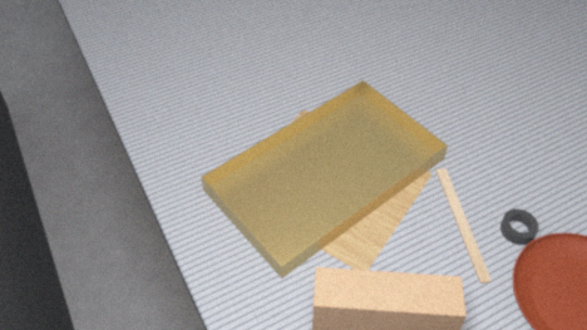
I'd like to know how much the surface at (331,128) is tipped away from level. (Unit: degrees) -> 0
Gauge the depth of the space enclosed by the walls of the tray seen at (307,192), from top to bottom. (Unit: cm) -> 3
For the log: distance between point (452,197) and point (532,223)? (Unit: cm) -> 12
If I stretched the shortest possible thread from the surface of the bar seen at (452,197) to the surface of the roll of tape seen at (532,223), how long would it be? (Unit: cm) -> 5
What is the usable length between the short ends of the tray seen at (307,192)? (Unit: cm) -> 34
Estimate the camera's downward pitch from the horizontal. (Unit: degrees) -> 51
